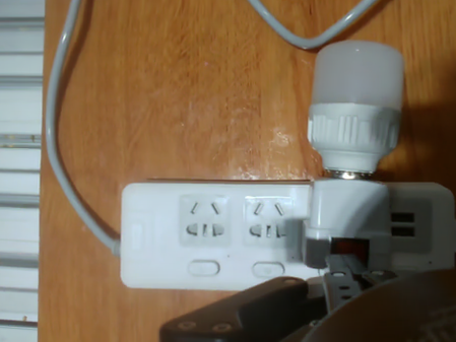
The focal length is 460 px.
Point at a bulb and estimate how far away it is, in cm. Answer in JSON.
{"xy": [354, 110], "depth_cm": 22.8}
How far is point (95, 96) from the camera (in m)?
0.343
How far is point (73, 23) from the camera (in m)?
0.335
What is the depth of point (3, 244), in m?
0.349
